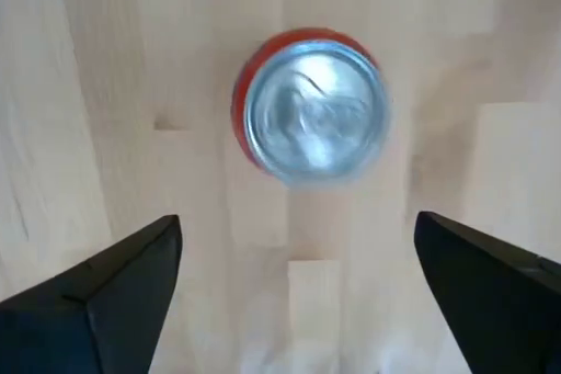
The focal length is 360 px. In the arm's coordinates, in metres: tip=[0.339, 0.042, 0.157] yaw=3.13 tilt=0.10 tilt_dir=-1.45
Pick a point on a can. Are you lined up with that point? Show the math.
Can: pixel (310, 112)
Spot straight below the gripper: (281, 145)
Gap right in the picture: about 0.007 m
Gap up in the picture: about 0.035 m
Picture right, in the arm's axes = (cos(yaw), sin(yaw)) = (cos(3.13), sin(3.13)) = (-1.000, 0.012)
Picture up, in the arm's axes = (-sin(yaw), cos(yaw)) = (-0.012, -1.000)
Move = gap right * picture right + gap up * picture up = 0.007 * (-1.000, 0.012) + 0.035 * (-0.012, -1.000) = (-0.007, -0.035) m
Target = tip + move = (0.339, 0.042) + (-0.007, -0.035) = (0.332, 0.007) m
Length of the move = sqrt((-0.007)^2 + (-0.035)^2) = 0.036 m
Lined up (within 0.02 m)? 0.036 >= 0.02, so no
